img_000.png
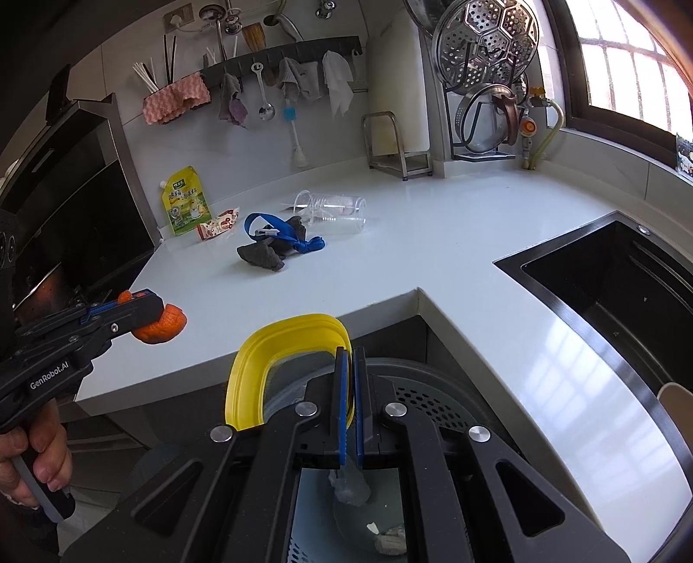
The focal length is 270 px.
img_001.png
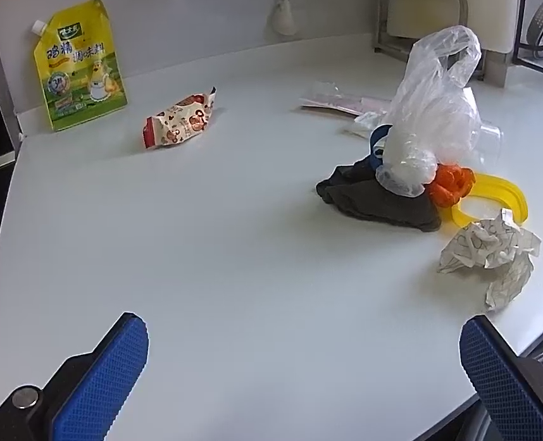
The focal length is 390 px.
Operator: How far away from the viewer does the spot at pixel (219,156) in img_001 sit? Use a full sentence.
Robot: From where the picture was taken, the spot at pixel (219,156) in img_001 is about 40.7 centimeters away.
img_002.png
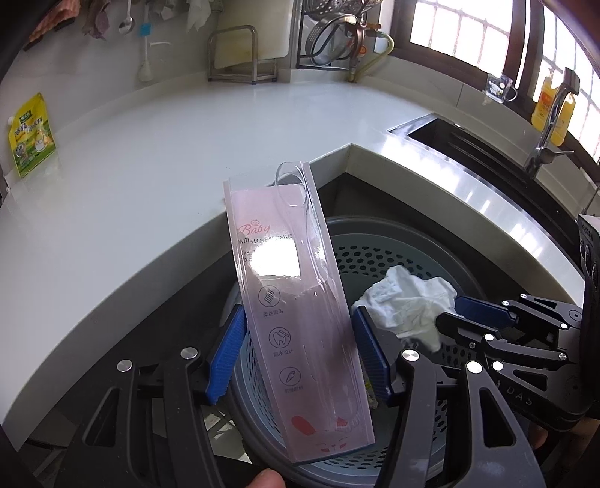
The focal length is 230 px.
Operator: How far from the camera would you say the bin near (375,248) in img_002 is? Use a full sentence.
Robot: The estimated depth of the bin near (375,248) in img_002 from the camera is 26.4 centimeters.
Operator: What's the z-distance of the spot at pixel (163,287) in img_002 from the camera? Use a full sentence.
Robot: The spot at pixel (163,287) in img_002 lies at roughly 12.1 centimeters from the camera.
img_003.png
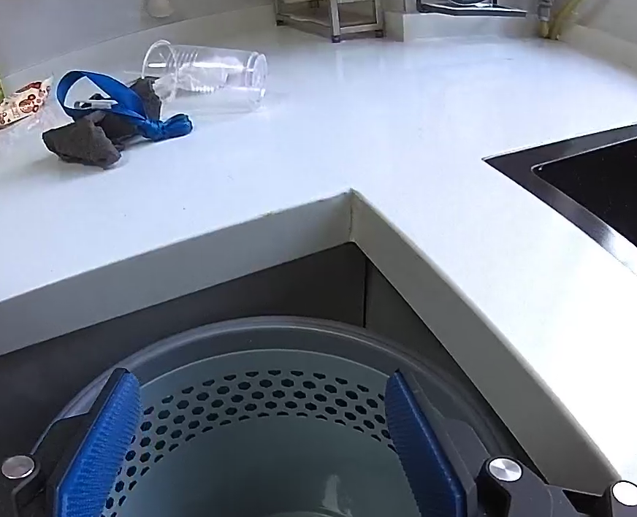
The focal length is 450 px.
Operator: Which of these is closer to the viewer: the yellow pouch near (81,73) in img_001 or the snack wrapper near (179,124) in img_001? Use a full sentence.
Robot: From the camera's viewpoint, the closer of the yellow pouch near (81,73) in img_001 and the snack wrapper near (179,124) in img_001 is the snack wrapper.
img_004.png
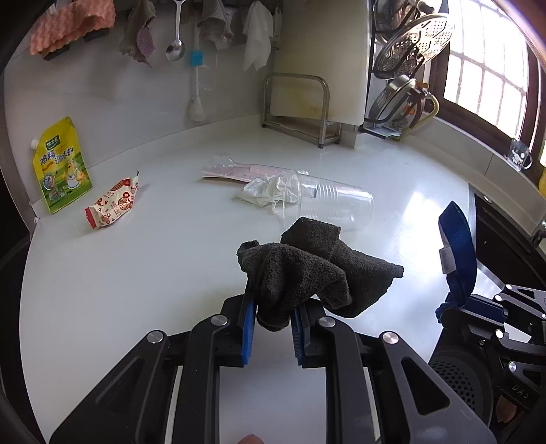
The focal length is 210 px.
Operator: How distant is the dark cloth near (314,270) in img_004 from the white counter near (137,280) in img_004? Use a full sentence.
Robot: The estimated distance from the dark cloth near (314,270) in img_004 to the white counter near (137,280) in img_004 is 18.6 centimeters.
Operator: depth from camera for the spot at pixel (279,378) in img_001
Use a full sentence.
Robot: The depth of the spot at pixel (279,378) in img_001 is 20.8 centimeters.
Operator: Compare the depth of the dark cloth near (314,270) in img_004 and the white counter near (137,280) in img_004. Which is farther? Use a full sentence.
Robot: Of the dark cloth near (314,270) in img_004 and the white counter near (137,280) in img_004, the one with the larger depth is the white counter.
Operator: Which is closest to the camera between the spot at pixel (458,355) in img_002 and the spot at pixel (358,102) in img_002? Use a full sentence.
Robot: For the spot at pixel (458,355) in img_002 versus the spot at pixel (358,102) in img_002, closer to the camera is the spot at pixel (458,355) in img_002.
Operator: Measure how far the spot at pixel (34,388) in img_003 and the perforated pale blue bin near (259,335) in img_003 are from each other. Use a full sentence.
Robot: The actual distance between the spot at pixel (34,388) in img_003 and the perforated pale blue bin near (259,335) in img_003 is close to 15.1 centimeters.
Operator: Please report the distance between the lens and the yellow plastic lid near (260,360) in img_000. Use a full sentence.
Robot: The yellow plastic lid near (260,360) in img_000 lies at roughly 14.6 centimeters from the camera.
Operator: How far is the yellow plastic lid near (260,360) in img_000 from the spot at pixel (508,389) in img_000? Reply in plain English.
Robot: Straight-line distance, the yellow plastic lid near (260,360) in img_000 to the spot at pixel (508,389) in img_000: 16.4 centimeters.
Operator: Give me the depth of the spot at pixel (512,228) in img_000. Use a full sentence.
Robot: Looking through the camera, the spot at pixel (512,228) in img_000 is about 31.7 centimeters away.
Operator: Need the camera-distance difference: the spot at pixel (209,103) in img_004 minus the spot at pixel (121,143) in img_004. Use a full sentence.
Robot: Relative to the spot at pixel (121,143) in img_004, the spot at pixel (209,103) in img_004 is further back by 9.2 centimeters.
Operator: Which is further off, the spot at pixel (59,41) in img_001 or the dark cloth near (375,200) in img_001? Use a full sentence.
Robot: Between the spot at pixel (59,41) in img_001 and the dark cloth near (375,200) in img_001, the greater distance from the camera belongs to the spot at pixel (59,41) in img_001.
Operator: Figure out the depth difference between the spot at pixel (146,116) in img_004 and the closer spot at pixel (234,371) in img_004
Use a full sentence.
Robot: From the camera, the spot at pixel (146,116) in img_004 is more distant than the spot at pixel (234,371) in img_004 by 22.4 centimeters.
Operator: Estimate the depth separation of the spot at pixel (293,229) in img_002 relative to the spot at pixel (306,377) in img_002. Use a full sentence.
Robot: Along the depth axis, the spot at pixel (293,229) in img_002 lies beyond the spot at pixel (306,377) in img_002 by 2.7 centimeters.
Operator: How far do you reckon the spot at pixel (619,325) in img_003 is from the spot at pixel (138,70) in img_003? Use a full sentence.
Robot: As the crow flies, the spot at pixel (619,325) in img_003 to the spot at pixel (138,70) in img_003 is 62.2 centimeters.
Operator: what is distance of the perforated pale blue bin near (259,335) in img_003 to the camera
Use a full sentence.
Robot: Relative to the camera, the perforated pale blue bin near (259,335) in img_003 sits at a depth of 26.5 centimeters.
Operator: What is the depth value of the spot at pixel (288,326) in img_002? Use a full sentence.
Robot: From the lens, the spot at pixel (288,326) in img_002 is about 11.4 centimeters away.
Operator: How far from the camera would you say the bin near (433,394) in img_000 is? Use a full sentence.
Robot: Looking through the camera, the bin near (433,394) in img_000 is about 26.1 centimeters away.
